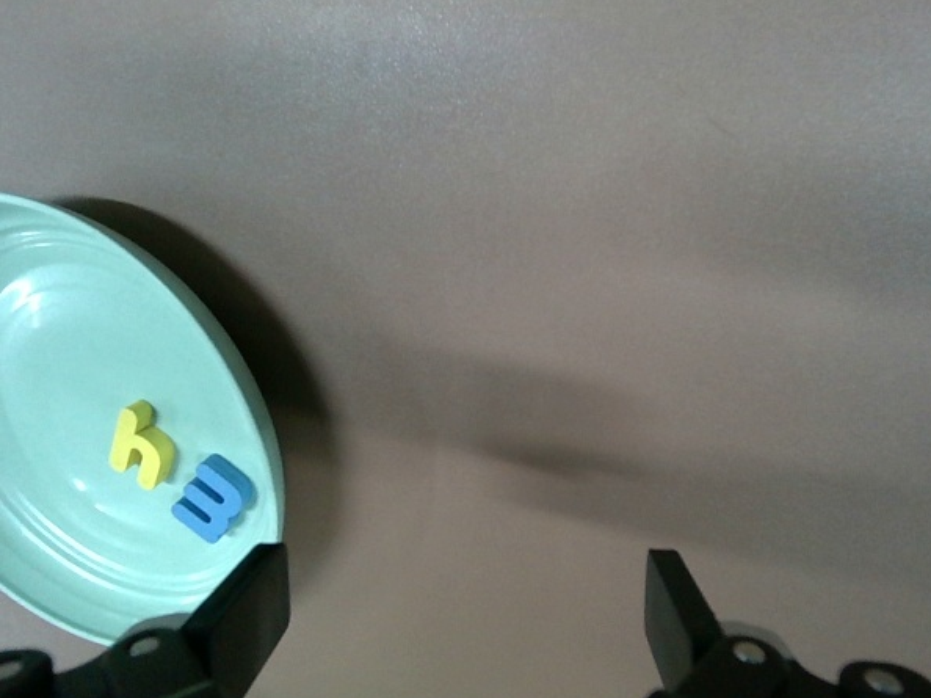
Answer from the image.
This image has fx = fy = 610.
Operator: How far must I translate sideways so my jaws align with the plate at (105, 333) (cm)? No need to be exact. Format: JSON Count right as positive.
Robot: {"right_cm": -15}
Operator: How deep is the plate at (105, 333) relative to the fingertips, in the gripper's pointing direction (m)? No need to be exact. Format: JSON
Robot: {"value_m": 0.08}
